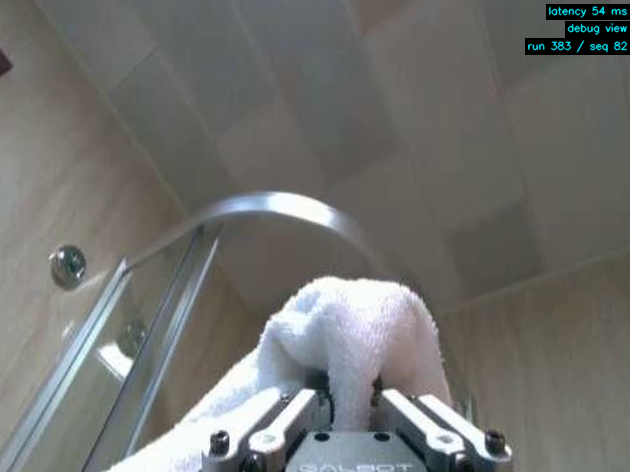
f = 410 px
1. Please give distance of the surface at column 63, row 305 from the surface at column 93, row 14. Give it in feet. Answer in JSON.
{"value_ft": 2.2}
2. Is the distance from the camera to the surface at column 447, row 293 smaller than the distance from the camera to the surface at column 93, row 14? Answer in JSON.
{"value": false}
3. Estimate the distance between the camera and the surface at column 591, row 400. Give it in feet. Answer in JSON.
{"value_ft": 3.6}
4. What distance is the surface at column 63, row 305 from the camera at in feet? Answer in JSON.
{"value_ft": 4.0}
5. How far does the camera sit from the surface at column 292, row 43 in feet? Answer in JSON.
{"value_ft": 3.9}
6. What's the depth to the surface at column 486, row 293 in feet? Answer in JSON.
{"value_ft": 4.8}
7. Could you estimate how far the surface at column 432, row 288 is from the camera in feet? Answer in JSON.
{"value_ft": 5.0}
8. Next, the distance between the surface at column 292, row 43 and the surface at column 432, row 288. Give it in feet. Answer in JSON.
{"value_ft": 2.7}
